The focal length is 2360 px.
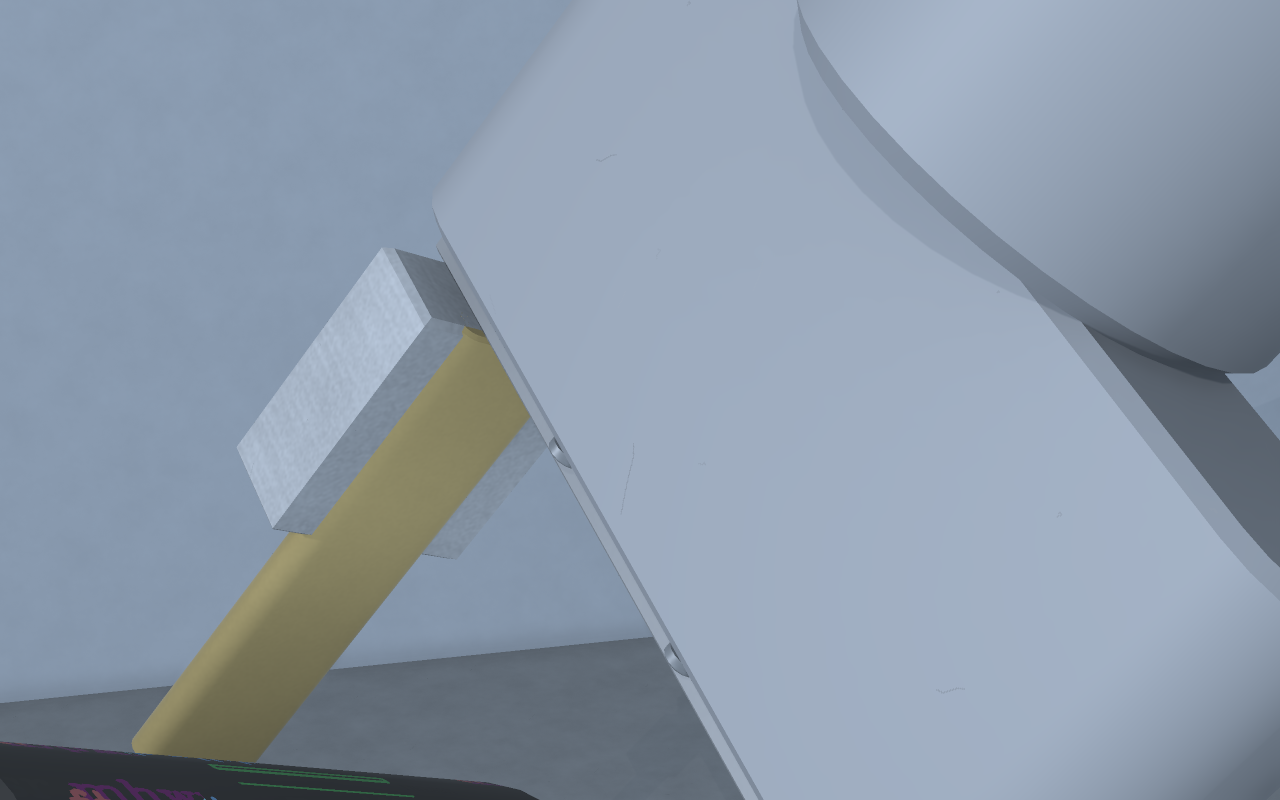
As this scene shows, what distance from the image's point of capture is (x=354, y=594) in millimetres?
341

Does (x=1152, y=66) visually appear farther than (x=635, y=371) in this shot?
No

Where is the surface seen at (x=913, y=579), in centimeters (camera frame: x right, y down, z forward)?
(2.8, 1.9, 24.6)

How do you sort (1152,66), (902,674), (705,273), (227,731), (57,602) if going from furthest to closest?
(57,602)
(227,731)
(705,273)
(902,674)
(1152,66)

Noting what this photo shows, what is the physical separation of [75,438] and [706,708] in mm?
3045

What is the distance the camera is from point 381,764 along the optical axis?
10.286 ft

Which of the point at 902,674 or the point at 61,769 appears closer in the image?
the point at 902,674

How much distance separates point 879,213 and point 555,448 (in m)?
0.06

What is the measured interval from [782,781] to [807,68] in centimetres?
8.0

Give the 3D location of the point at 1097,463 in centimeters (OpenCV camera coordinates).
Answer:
(4.5, 0.6, 23.2)

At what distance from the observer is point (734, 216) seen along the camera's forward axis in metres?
0.27

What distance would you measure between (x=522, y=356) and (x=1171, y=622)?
0.10 meters

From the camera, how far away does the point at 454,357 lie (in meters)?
0.32

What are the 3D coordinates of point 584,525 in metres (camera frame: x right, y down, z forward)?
(-0.081, 0.182, 3.435)

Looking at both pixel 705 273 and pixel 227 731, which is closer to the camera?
pixel 705 273

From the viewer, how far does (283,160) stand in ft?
10.38

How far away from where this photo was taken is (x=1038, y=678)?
0.23m

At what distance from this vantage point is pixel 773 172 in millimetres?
271

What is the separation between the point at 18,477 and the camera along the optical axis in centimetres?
321.7

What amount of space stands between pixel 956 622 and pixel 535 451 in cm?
10.8

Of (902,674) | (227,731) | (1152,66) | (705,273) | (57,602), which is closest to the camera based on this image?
(1152,66)

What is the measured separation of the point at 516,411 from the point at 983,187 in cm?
11.1

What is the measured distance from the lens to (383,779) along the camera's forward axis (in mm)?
345
